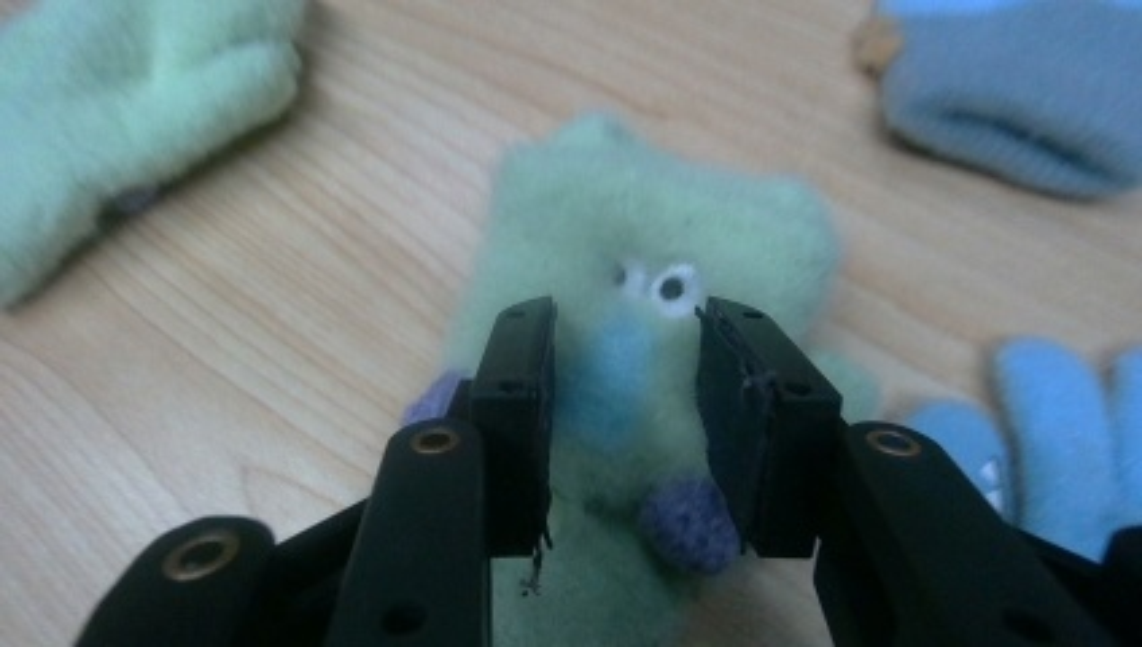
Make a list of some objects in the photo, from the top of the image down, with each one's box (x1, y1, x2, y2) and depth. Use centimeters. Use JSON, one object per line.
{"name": "green plush toy", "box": [0, 0, 304, 305], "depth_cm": 13.5}
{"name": "blue fabric glove", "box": [878, 0, 1142, 199], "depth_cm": 13.1}
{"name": "green plush toy", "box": [407, 116, 838, 647], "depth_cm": 11.2}
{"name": "blue fabric glove", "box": [908, 337, 1142, 561], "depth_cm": 10.5}
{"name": "blue fabric glove", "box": [638, 480, 741, 574], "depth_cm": 9.7}

